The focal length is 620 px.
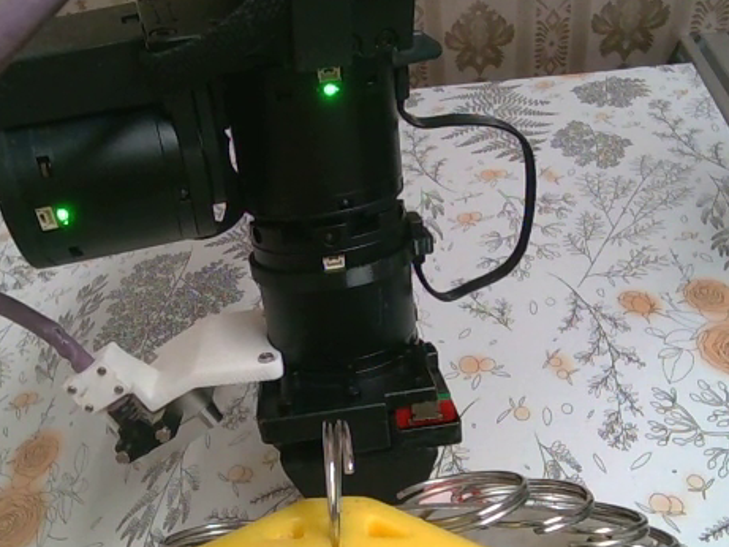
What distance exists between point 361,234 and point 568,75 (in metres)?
0.478

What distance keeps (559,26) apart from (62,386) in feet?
1.817

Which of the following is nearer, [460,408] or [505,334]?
[460,408]

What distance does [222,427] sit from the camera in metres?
0.341

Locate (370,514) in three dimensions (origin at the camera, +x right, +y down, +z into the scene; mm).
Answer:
(1, 33, 82)

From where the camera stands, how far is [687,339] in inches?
13.55

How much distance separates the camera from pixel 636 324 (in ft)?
1.171

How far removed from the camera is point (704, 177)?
1.480ft

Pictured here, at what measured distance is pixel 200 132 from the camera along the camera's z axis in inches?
7.04

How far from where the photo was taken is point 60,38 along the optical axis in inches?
6.55

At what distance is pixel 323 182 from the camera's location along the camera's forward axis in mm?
188

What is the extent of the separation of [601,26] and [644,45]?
1.86 inches

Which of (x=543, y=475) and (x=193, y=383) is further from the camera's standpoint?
(x=543, y=475)

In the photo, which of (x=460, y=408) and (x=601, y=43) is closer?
(x=460, y=408)

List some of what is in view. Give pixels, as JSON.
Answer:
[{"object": "keyring", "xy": [524, 500]}]

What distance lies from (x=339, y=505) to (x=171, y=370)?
6.13 inches

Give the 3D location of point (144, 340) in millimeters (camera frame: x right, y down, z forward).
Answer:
(-148, 45, 405)

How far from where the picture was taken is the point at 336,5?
15.2 centimetres
